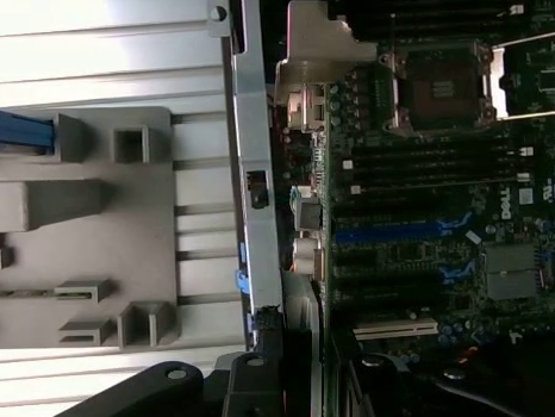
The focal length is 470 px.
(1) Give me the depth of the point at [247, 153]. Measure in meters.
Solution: The depth is 0.241 m.
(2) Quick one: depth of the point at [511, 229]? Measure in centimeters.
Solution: That's 40.0 cm.
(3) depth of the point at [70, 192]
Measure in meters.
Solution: The camera is 0.335 m from the point at [70, 192].
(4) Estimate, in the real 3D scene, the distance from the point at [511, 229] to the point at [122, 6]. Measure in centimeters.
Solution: Estimated: 38.6 cm.
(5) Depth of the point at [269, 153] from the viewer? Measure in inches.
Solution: Its depth is about 9.5 in.
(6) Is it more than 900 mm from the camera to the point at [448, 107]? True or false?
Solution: False
